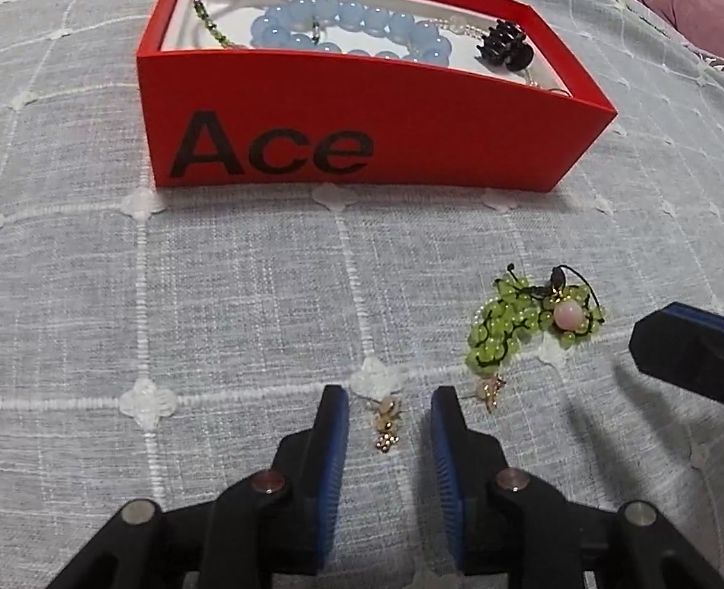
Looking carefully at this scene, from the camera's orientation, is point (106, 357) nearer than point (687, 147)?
Yes

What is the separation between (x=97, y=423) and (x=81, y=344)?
2.6cm

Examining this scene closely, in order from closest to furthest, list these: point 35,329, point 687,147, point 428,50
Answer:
point 35,329
point 428,50
point 687,147

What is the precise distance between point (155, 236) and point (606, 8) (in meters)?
0.47

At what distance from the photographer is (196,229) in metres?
0.14

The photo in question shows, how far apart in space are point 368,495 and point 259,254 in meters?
0.08

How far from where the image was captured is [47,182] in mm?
131

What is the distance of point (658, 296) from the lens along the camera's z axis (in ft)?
0.59

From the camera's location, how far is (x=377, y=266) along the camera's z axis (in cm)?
15.0

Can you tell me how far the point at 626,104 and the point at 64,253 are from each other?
14.77 inches

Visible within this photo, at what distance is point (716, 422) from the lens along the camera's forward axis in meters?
0.15

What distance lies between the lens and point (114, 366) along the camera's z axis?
11.3 cm

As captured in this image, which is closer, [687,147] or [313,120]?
[313,120]

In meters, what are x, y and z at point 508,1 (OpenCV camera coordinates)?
(0.074, -0.155, 0.178)

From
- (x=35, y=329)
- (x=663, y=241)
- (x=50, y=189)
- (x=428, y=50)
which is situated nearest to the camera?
(x=35, y=329)

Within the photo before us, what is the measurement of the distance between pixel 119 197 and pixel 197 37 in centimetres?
6.4

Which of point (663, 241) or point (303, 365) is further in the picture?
point (663, 241)

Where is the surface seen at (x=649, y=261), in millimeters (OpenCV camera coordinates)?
(152, -18, 190)

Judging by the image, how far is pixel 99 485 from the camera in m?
0.10

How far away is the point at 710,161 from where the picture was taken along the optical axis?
11.23 inches

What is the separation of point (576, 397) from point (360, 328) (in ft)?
0.28

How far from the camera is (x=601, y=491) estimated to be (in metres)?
0.13

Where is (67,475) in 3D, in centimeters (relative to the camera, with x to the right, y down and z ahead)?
(-8.7, 5.2, 9.5)
